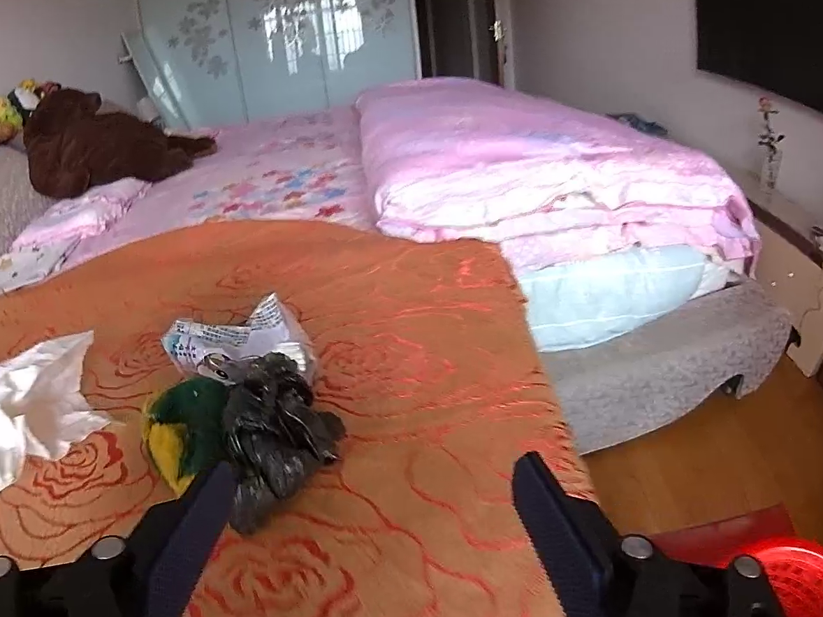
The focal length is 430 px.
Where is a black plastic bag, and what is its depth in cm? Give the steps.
Pixel: (278, 439)
Endpoints: (227, 401), (300, 487)
Span in the image = √((300 − 227)² + (487 − 401)²) = 113 px
True span ≈ 4.5 cm
Depth = focal length × true span ÷ span in the image = 430 × 4.5 ÷ 113 = 17.1 cm
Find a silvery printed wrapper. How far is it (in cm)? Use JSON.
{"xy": [212, 350], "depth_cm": 19.6}
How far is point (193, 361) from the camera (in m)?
0.198
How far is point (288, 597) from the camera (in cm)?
14.4
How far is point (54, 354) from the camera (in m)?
0.182
